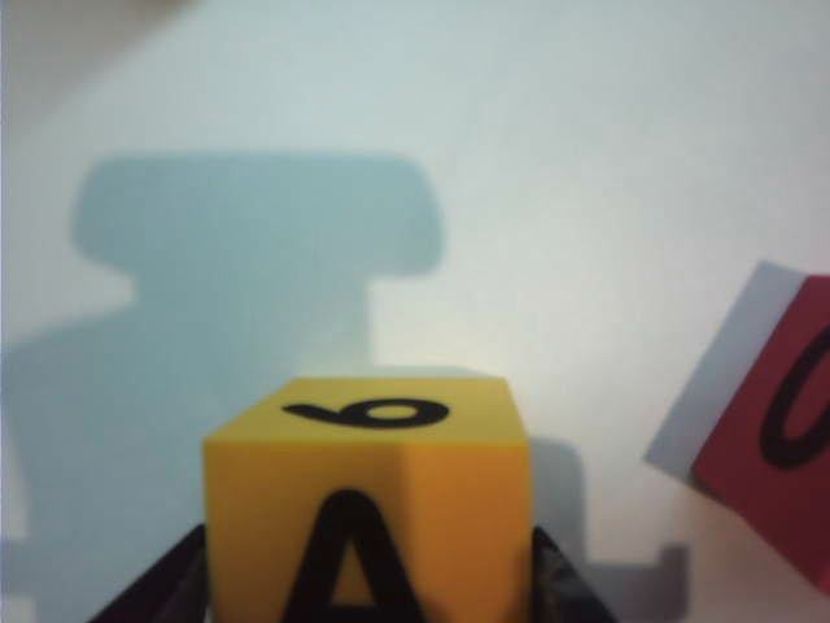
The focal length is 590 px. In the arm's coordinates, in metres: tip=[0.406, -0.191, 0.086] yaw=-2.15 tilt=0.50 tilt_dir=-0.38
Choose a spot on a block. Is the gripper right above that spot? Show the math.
Block: pixel (367, 500)
Going straight down, the gripper lands at: (368, 549)
Gap right in the image: about 0.001 m
Gap up in the image: about 0.010 m
Image right, in the arm's axes = (cos(yaw), sin(yaw)) = (cos(-2.15), sin(-2.15)) = (-0.547, -0.837)
Image up, in the arm's axes = (-sin(yaw), cos(yaw)) = (0.837, -0.547)
Move = gap right * image right + gap up * image up = 0.001 * (-0.547, -0.837) + 0.010 * (0.837, -0.547) = (0.008, -0.006) m
Target = tip + move = (0.406, -0.191) + (0.008, -0.006) = (0.414, -0.197) m
Length of the move = sqrt(0.008^2 + (-0.006)^2) = 0.010 m
Lined up (within 0.02 m)? 0.010 < 0.02, so yes
